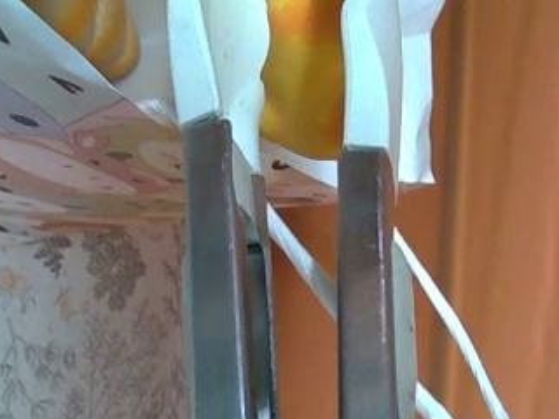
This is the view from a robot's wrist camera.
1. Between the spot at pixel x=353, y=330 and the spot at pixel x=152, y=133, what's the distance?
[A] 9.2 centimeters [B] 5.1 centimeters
A
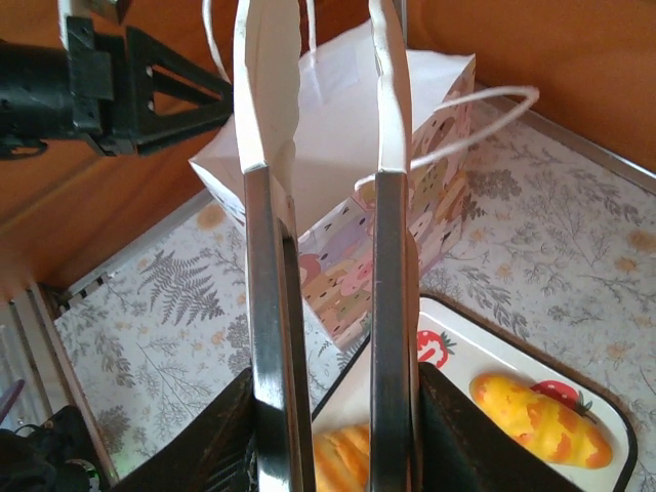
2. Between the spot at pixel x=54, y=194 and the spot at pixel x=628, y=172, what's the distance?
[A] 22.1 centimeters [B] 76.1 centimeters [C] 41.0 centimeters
B
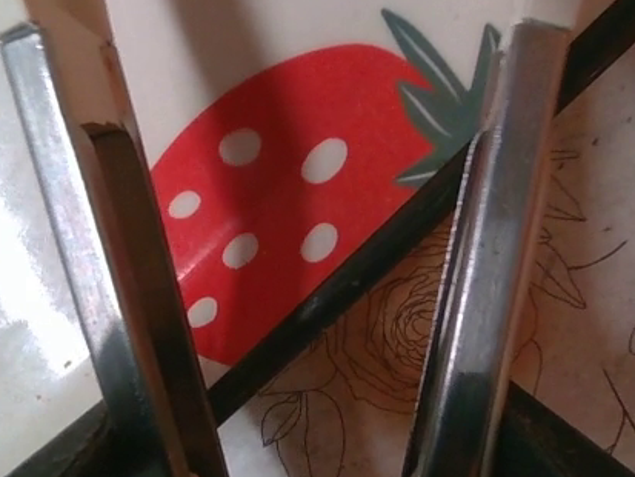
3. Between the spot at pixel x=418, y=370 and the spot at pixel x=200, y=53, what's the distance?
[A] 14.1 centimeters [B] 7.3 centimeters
B
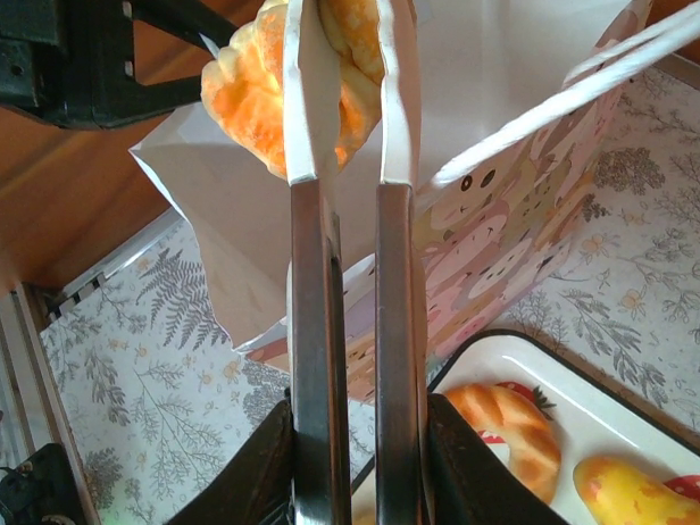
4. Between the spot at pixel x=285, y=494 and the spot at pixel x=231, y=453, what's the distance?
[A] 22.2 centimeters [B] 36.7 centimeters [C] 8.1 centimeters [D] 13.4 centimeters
B
